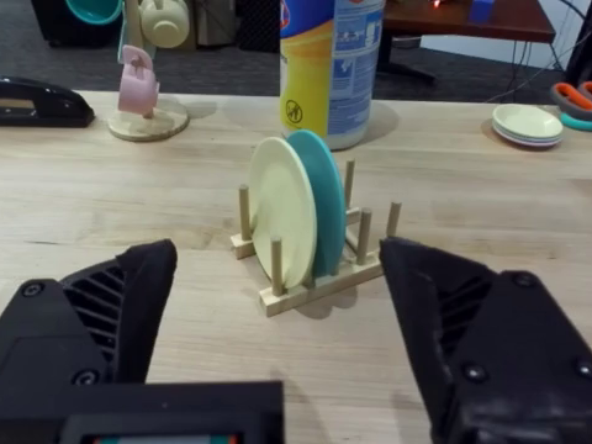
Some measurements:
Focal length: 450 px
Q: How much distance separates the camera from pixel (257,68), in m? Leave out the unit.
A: 2.892
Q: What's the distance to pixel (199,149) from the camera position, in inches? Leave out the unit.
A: 20.8
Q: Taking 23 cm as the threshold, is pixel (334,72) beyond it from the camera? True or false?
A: true
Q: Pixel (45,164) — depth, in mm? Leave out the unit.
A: 496
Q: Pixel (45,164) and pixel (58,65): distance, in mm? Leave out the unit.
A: 2881
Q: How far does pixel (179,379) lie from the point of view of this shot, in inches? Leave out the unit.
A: 12.1
